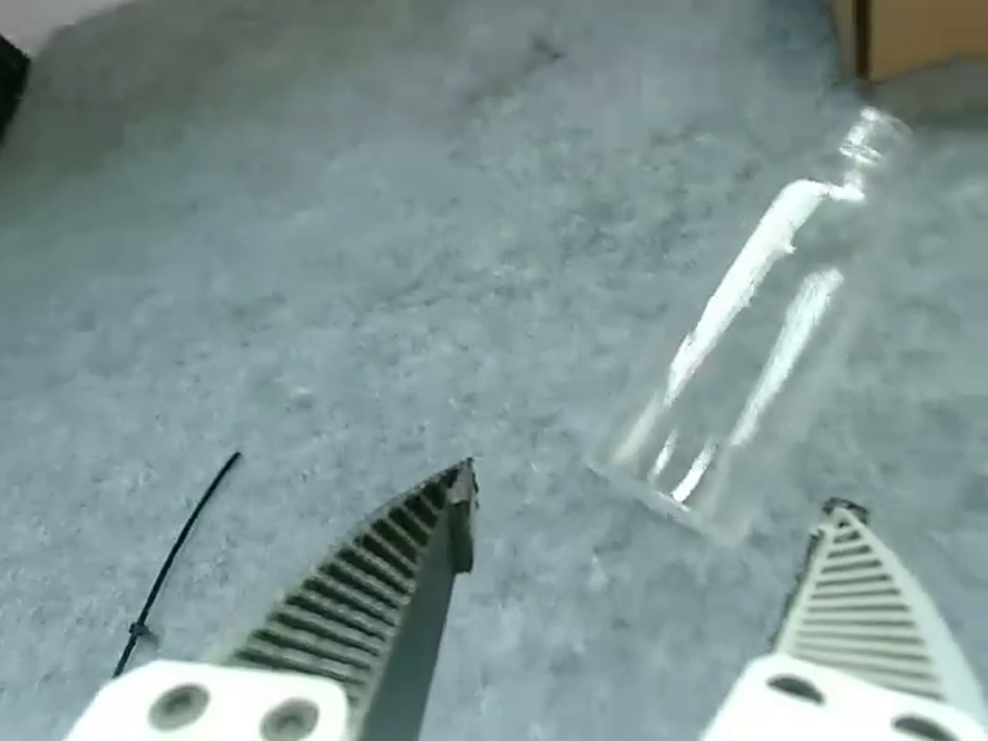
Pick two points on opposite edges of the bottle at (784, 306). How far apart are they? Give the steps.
Actual size ≈ 12.3 cm
Edge pixels: (664, 511), (895, 119)
Size in pixels = sqrt((895 - 664)^2 + (511 - 119)^2) = 455 px
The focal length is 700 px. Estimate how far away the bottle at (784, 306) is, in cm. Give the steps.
Distance from the camera = focal length * actual size / size in pixels = 700 * 12.3 / 455 = 18.9 cm
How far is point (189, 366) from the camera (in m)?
0.301
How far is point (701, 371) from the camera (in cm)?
19.4
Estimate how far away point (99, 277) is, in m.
0.357
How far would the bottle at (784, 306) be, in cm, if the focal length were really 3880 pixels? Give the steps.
Distance from the camera = focal length * actual size / size in pixels = 3880 * 12.3 / 455 = 104.9 cm
